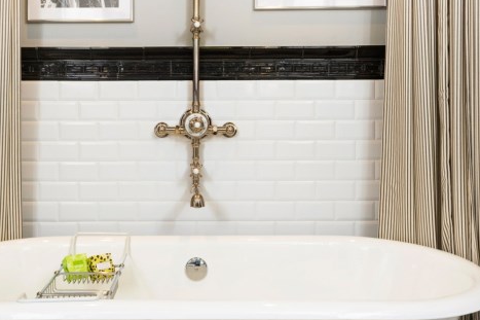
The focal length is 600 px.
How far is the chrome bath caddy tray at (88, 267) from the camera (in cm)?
208.0
